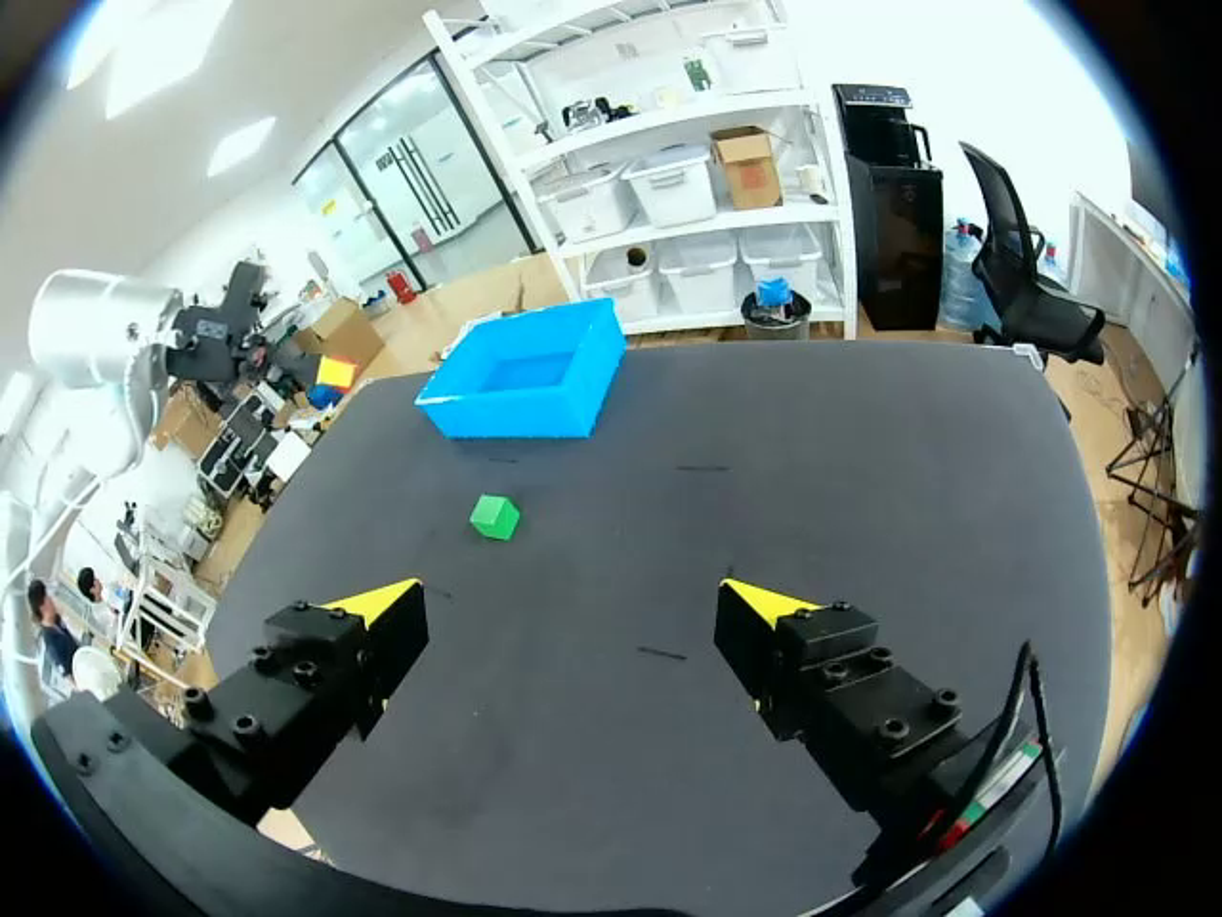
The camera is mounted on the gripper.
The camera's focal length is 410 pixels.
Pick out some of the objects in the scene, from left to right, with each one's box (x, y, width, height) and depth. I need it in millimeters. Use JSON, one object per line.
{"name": "cardboard box", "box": [292, 298, 92, 73], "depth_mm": 3065}
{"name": "red fire extinguisher", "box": [386, 271, 30, 33], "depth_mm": 3863}
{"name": "blue plastic box", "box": [414, 298, 212, 139], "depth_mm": 532}
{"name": "green cube", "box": [470, 495, 49, 46], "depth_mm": 355}
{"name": "white plastic storage bin", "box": [537, 164, 99, 79], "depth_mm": 1263}
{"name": "white metal shelf", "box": [558, 199, 282, 59], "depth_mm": 1011}
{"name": "white plastic storage bin", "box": [584, 246, 75, 79], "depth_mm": 1528}
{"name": "white metal shelf", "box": [621, 269, 225, 67], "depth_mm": 1269}
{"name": "white plastic storage bin", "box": [622, 145, 94, 82], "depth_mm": 1088}
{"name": "white plastic storage bin", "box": [659, 231, 80, 82], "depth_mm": 1361}
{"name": "cardboard box", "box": [710, 126, 73, 84], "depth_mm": 940}
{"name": "white plastic storage bin", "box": [739, 224, 84, 80], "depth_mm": 1274}
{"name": "trash can", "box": [741, 292, 70, 48], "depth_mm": 1213}

